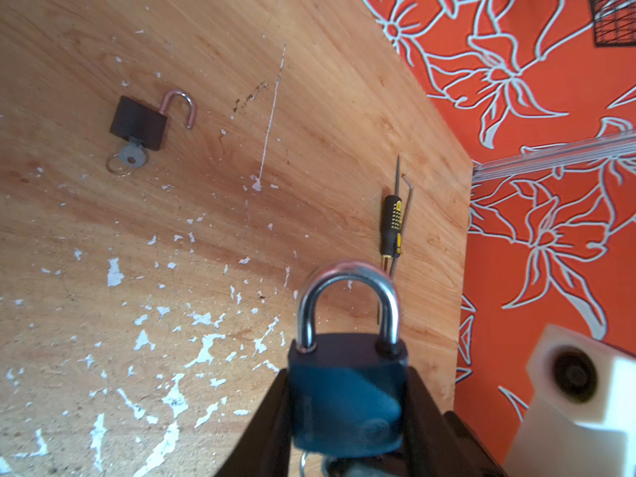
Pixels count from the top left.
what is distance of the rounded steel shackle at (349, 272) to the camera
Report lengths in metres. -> 0.076 metres
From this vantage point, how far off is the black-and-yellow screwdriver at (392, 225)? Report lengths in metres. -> 0.412 metres
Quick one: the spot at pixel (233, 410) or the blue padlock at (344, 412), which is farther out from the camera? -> The spot at pixel (233, 410)
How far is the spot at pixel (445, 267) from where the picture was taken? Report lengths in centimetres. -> 56.3 centimetres
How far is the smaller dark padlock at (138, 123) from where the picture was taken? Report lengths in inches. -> 8.9 inches
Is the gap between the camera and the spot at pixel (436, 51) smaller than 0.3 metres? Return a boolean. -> False
